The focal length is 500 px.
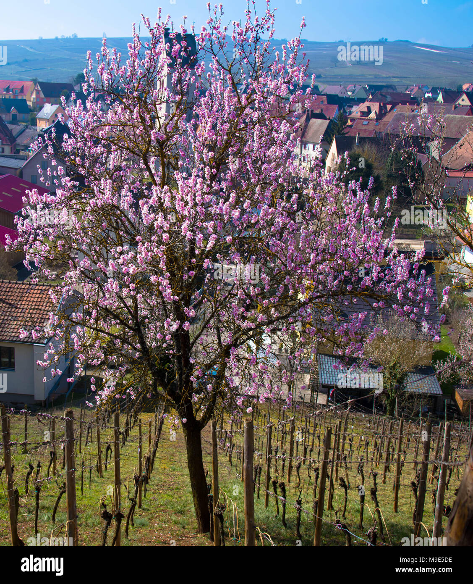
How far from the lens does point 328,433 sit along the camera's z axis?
686cm

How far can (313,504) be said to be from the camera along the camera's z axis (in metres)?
8.98

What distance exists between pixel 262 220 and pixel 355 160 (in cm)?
3580

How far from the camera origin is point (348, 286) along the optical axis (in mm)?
8078

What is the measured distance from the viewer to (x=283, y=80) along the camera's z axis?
8.23 metres

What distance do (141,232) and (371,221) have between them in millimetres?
4605

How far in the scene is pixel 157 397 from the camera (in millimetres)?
7754

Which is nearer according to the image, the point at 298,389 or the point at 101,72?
the point at 101,72

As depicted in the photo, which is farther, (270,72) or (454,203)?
(454,203)

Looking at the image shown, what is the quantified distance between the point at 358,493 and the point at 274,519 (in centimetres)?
246

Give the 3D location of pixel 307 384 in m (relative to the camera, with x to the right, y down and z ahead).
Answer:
(3.10, 4.03, 21.97)

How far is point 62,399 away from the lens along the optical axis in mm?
20469

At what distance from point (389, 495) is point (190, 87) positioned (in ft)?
31.6

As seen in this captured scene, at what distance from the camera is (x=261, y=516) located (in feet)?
27.5

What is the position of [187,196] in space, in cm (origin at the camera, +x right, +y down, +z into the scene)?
(-66, -129, 683)

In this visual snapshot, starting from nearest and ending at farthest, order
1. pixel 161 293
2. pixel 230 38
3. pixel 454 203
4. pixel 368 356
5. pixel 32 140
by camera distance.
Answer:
pixel 161 293
pixel 230 38
pixel 454 203
pixel 368 356
pixel 32 140

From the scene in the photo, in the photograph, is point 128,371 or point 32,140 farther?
point 32,140

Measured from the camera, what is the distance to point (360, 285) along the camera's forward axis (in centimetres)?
801

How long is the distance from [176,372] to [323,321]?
7.90 feet

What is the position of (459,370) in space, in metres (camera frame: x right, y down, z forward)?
(10.66, 3.76, 24.05)

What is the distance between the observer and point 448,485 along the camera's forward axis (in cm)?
1037

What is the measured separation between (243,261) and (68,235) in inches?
108

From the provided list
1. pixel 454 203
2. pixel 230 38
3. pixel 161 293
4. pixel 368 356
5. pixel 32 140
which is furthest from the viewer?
pixel 32 140
